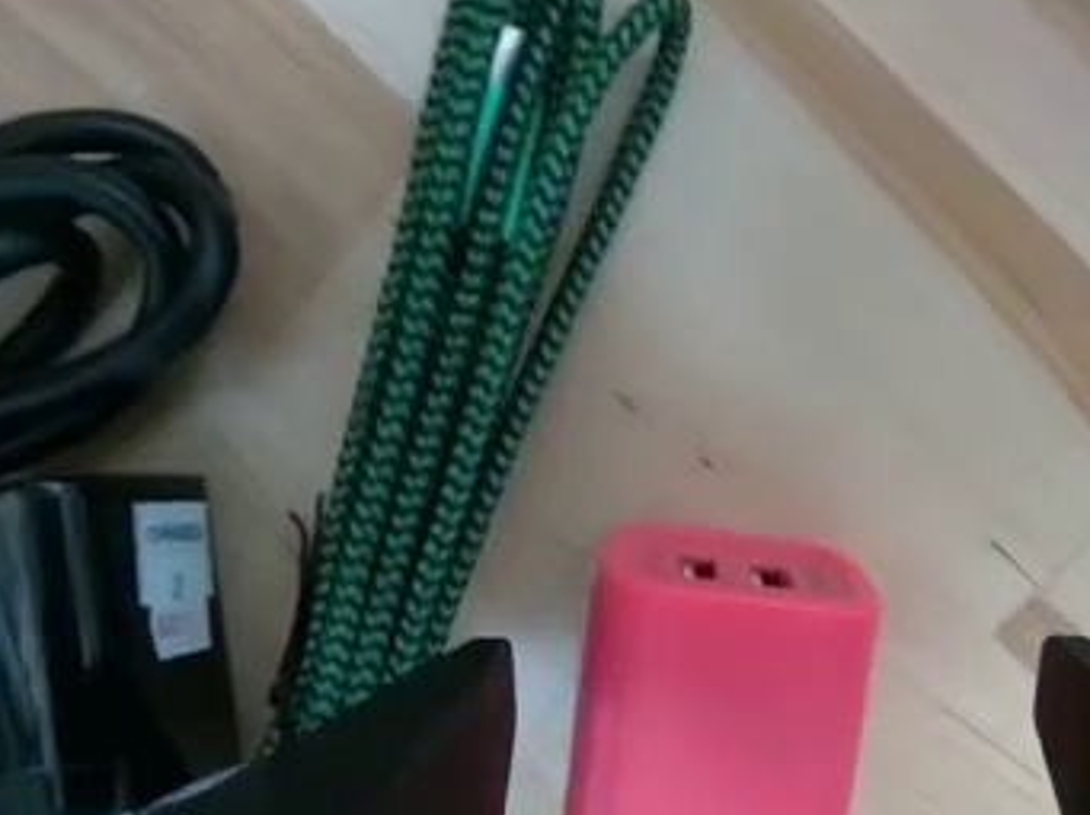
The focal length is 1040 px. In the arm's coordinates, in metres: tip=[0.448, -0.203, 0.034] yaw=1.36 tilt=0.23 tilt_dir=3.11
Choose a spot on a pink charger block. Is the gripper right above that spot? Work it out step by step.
Pink charger block: at (711, 717)
Going straight down, the gripper lands at: (785, 679)
Error right in the picture ≈ -0.007 m
Error up in the picture ≈ -0.005 m
Picture right, in the arm's axes = (cos(yaw), sin(yaw)) = (cos(1.36), sin(1.36)) = (0.209, 0.978)
Picture up, in the arm's axes = (-sin(yaw), cos(yaw)) = (-0.978, 0.209)
Move = error right × picture right + error up × picture up = -0.007 × (0.209, 0.978) + (-0.005) × (-0.978, 0.209) = (0.003, -0.008) m
Goal = tip + move = (0.448, -0.203) + (0.003, -0.008) = (0.451, -0.211) m
Length of the move = √(0.003² + (-0.008)²) = 0.009 m
Lined up (within 0.02 m)? 0.009 < 0.02, so yes
